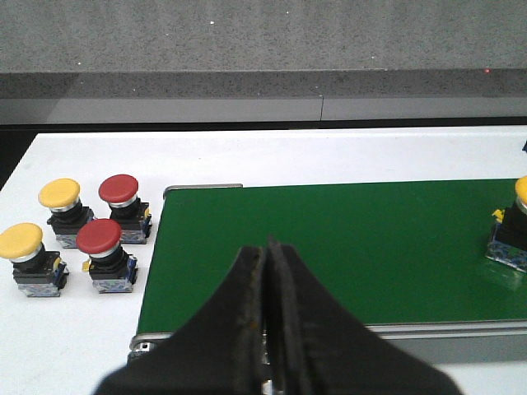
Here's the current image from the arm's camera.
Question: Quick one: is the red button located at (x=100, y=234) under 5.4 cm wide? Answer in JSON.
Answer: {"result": true}

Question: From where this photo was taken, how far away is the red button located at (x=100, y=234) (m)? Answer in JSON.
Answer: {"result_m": 0.355}

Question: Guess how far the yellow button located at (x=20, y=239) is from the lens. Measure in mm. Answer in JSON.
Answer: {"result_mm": 352}

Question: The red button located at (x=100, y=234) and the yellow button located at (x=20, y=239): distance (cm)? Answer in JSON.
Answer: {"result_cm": 6.7}

